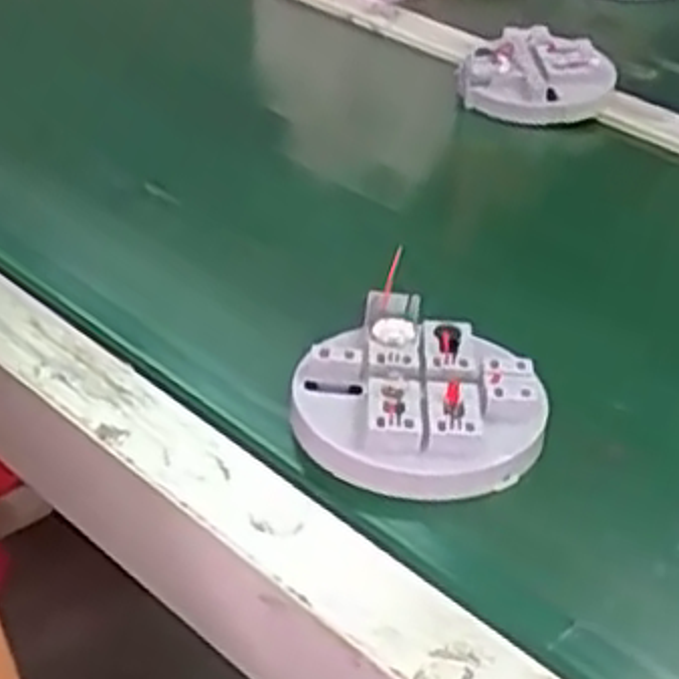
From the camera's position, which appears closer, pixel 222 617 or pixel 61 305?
pixel 222 617

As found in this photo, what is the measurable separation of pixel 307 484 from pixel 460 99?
43.5 cm

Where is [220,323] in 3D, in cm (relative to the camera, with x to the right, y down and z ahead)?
(-5.8, -0.8, 58.8)

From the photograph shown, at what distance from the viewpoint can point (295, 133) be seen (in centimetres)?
112.8

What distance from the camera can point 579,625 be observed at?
0.40m

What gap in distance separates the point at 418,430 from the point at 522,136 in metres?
0.42

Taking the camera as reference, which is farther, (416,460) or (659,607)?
(416,460)

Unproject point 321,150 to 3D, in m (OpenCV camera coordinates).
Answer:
(-0.016, -0.172, 1.091)

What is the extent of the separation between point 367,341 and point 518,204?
42.2 cm

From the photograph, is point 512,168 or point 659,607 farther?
point 512,168

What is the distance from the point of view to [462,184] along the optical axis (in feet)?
3.00

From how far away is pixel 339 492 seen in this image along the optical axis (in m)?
0.46

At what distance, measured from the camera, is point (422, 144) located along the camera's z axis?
3.074 feet

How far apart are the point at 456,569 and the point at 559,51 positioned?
490mm

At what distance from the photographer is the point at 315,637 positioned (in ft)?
1.32

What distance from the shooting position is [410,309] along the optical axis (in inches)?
20.59

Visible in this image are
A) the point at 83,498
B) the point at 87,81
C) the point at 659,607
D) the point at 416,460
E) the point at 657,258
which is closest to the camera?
the point at 659,607

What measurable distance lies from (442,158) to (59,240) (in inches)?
14.01

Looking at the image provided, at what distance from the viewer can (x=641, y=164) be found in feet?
2.61

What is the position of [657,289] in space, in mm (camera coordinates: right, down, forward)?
(231, -37, 855)

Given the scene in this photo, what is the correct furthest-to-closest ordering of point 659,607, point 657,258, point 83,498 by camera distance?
1. point 657,258
2. point 83,498
3. point 659,607

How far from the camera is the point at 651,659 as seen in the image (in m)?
0.39

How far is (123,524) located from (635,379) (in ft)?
1.79
